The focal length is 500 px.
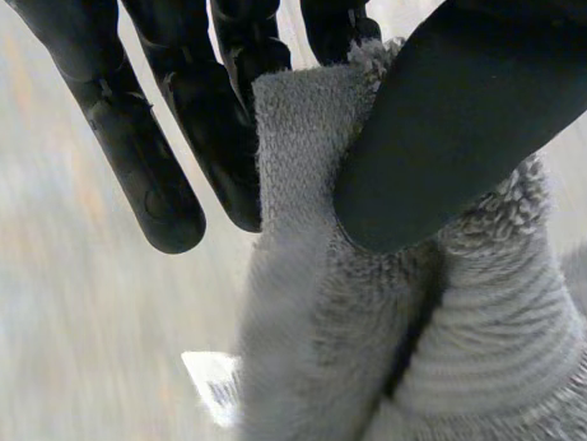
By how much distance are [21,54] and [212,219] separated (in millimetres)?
301

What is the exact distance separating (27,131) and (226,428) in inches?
16.21

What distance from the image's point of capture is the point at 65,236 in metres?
0.580

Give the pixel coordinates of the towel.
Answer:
(443, 399)

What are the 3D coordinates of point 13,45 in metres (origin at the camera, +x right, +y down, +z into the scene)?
(-0.332, -0.208, 0.612)

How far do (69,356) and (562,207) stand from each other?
624 mm

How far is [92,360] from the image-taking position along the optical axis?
0.560 meters

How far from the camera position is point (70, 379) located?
555mm

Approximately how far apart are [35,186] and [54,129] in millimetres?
71

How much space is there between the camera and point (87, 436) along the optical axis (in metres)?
0.547

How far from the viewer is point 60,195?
587mm

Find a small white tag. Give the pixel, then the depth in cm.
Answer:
[215, 383], 56.5 cm

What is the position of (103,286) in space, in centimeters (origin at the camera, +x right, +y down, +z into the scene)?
(-21.4, 7.5, 57.4)

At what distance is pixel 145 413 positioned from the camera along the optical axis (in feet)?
1.820

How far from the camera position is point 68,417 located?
0.549 meters

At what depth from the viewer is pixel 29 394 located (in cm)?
55.0
